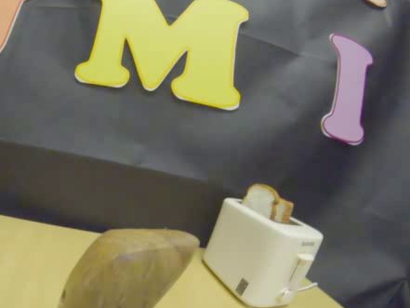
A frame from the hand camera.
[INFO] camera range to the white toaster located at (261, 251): 46.9 cm.
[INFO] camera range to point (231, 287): 48.3 cm.
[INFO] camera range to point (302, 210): 72.0 cm.
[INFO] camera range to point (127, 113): 62.6 cm.
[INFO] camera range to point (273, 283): 44.1 cm.
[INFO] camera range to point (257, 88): 67.6 cm.
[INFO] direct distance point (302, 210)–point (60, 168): 57.5 cm.
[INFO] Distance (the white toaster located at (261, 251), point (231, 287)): 9.0 cm.
